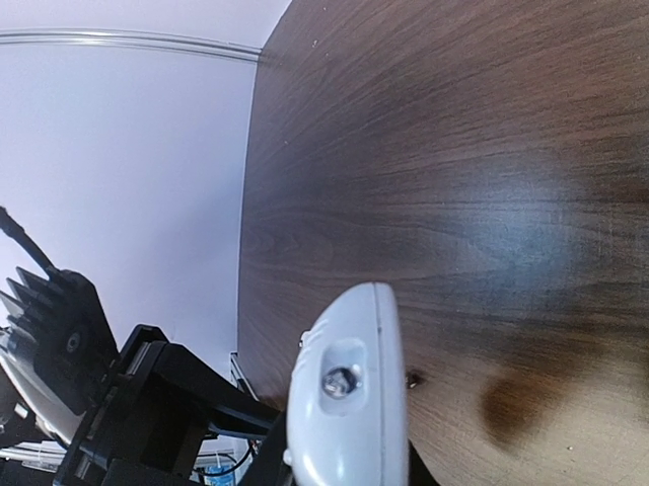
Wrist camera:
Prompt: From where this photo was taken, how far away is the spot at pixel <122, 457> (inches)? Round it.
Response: Roughly 4 inches

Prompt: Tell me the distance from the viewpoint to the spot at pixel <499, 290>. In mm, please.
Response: Roughly 149 millimetres

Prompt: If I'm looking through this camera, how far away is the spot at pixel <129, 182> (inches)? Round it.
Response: Roughly 25 inches

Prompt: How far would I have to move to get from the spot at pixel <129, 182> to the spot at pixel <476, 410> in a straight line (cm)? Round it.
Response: Roughly 74 centimetres

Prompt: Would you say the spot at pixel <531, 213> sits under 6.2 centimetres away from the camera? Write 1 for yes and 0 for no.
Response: 0

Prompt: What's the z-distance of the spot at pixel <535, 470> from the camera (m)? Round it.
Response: Roughly 0.11 metres

